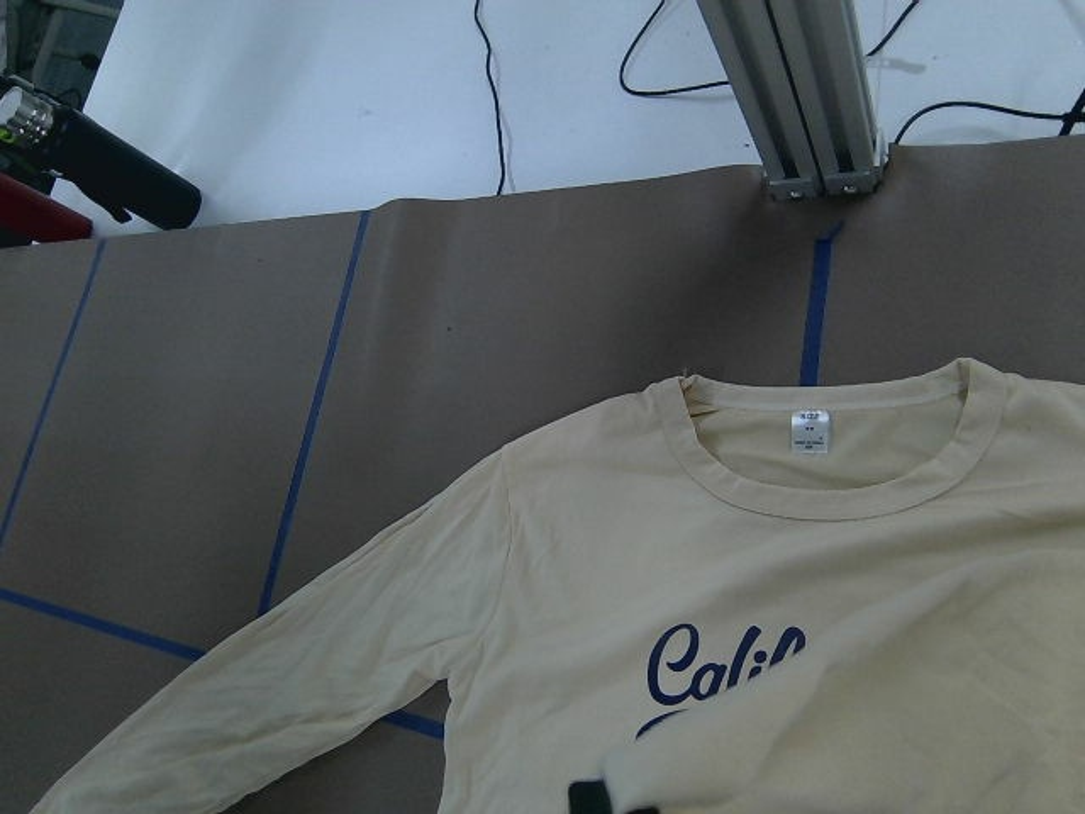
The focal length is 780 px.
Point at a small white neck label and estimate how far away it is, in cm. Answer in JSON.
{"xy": [811, 424], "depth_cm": 46.2}
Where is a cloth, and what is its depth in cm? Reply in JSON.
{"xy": [641, 558], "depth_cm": 48.5}
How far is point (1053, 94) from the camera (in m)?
0.55
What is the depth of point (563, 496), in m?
0.52
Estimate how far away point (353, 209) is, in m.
0.87
